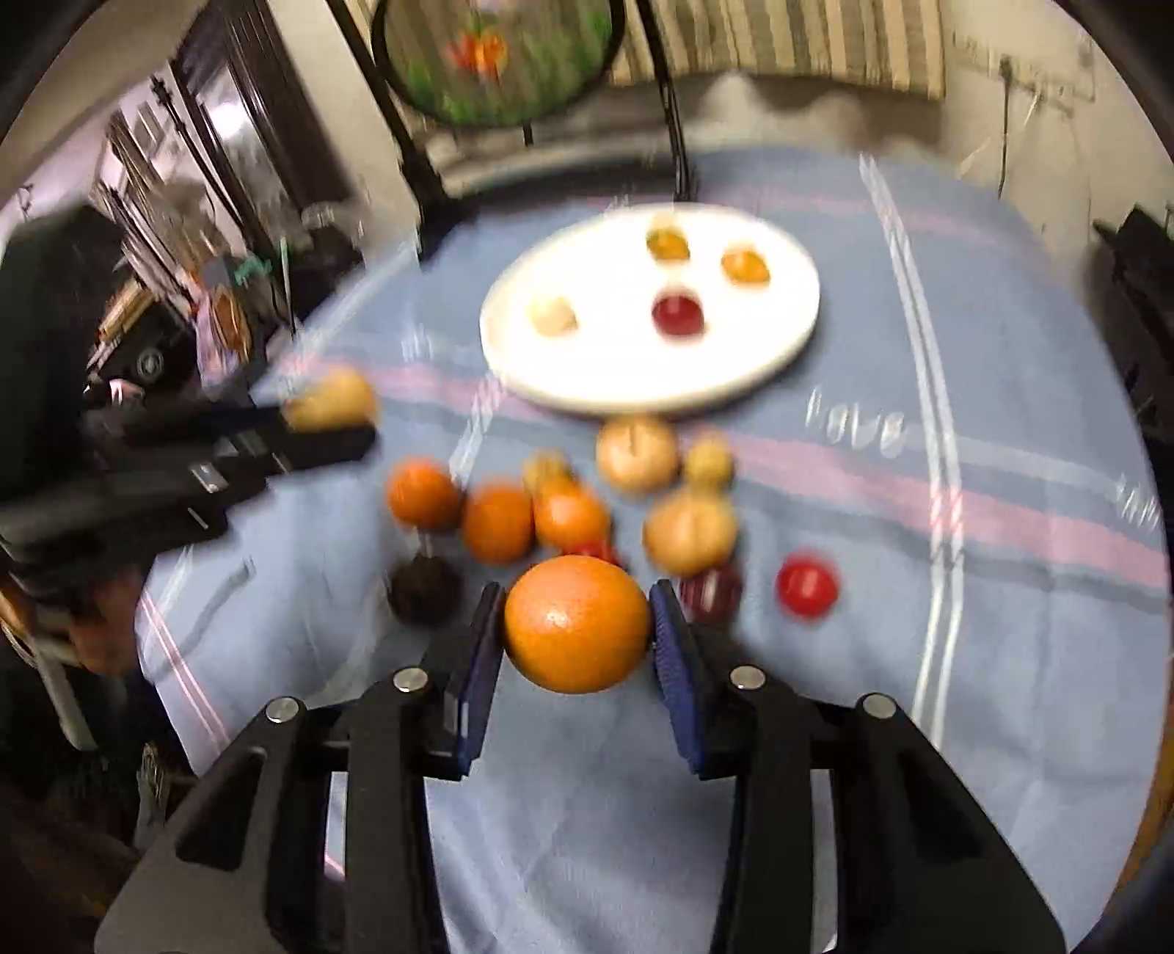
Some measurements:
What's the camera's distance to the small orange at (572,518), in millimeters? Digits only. 227
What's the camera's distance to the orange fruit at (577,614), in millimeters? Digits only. 102
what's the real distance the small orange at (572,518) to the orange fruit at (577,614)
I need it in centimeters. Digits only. 12.5
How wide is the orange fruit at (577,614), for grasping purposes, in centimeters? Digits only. 3.6
